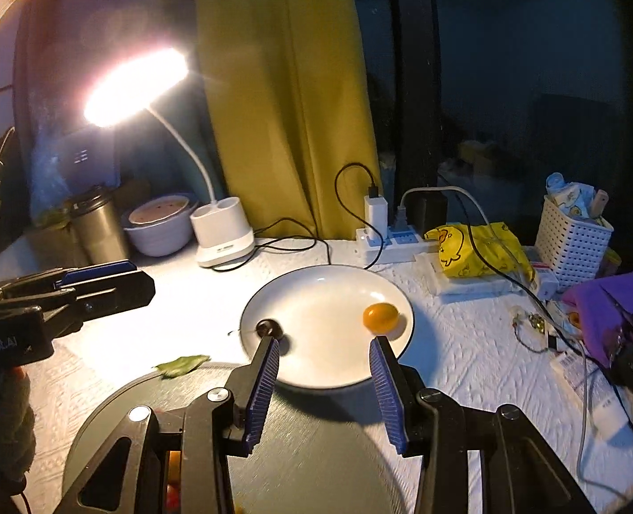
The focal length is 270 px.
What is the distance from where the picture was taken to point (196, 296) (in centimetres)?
35.8

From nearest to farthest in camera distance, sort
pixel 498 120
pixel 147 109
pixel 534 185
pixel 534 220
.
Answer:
pixel 147 109 → pixel 498 120 → pixel 534 185 → pixel 534 220

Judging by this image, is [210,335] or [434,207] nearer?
[210,335]

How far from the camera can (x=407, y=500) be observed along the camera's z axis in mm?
130

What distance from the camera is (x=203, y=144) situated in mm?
405

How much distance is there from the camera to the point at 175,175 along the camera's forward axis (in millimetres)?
498

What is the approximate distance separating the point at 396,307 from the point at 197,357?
0.218 meters

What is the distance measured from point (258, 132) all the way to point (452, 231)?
0.305 meters

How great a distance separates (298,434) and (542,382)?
241mm

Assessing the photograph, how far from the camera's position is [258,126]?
36.4 cm

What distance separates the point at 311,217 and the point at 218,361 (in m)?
0.286

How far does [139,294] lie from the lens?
117mm

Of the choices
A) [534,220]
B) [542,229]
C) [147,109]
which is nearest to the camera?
[147,109]

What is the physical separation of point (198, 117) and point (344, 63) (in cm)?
24.8

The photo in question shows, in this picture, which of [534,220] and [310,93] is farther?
[534,220]

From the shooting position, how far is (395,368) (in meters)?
0.091

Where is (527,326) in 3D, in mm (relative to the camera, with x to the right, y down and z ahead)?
(249, 79, 246)

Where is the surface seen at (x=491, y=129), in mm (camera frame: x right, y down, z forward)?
(304, -230, 374)

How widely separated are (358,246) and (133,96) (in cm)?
39.3

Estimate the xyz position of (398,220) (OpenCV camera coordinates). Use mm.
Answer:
(126, -57, 411)

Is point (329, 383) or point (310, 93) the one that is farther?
point (310, 93)

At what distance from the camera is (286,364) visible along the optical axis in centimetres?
24.9

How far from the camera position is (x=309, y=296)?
32.8 centimetres
